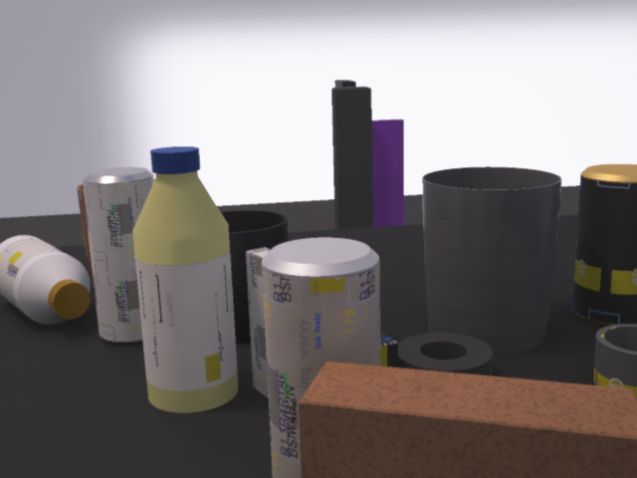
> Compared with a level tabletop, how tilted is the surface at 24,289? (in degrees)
77°
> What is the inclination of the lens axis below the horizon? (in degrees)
14°
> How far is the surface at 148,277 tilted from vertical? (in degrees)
0°
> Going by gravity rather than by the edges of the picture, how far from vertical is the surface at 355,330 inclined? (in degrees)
0°
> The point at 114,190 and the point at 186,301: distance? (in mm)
139 millimetres
